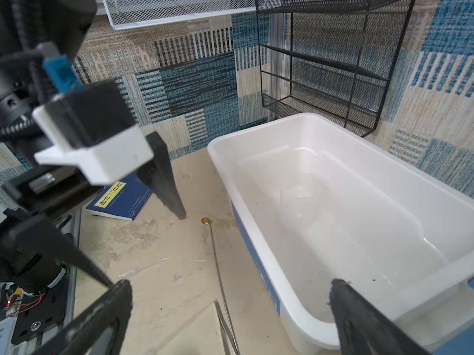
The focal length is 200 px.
[request] how far forward must the claw go to be level with the white bin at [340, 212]
Reply in plain English.
[reply] Projected onto the approach axis, the distance from the fingertips to the white bin comes to 264 millimeters.
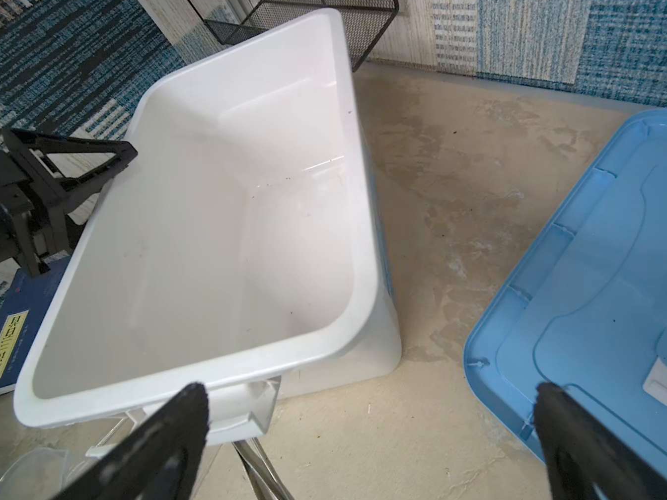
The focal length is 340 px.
[request] how far forward must the claw go to be level with the white bin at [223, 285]
Reply in plain English.
[reply] Projected onto the approach axis, the distance from the fingertips to the white bin comes to 238 millimeters.
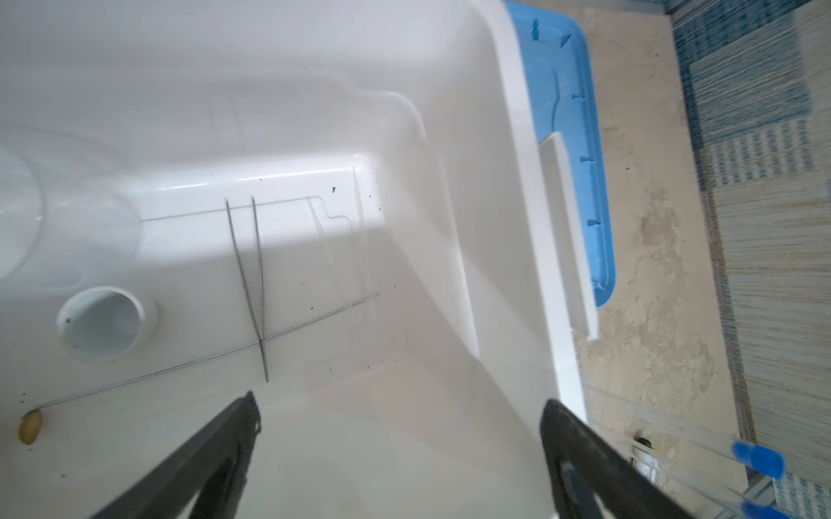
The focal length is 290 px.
[request] how far forward must the claw go to be level with the blue lid at [552, 38]
Reply in plain English.
[reply] Projected onto the approach axis, the distance from the fingertips to the blue lid at [552, 38] comes to 369 millimeters.
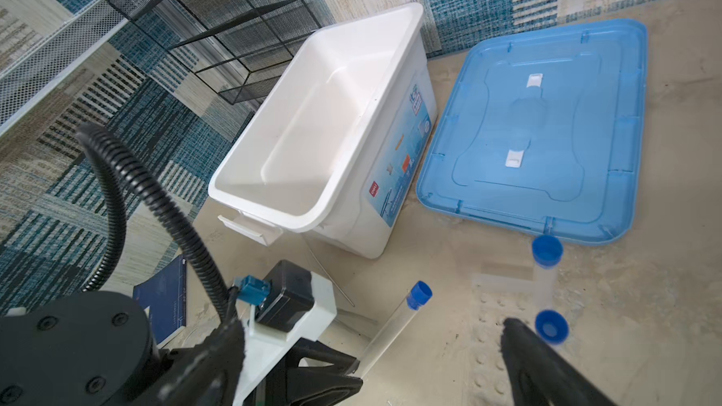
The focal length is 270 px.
[request] how far forward must the claw go to be level with the blue lid at [532, 163]
Reply in plain English.
[reply] Projected onto the approach axis, the distance from the fingertips to the blue lid at [532, 163] comes to 267 millimeters.
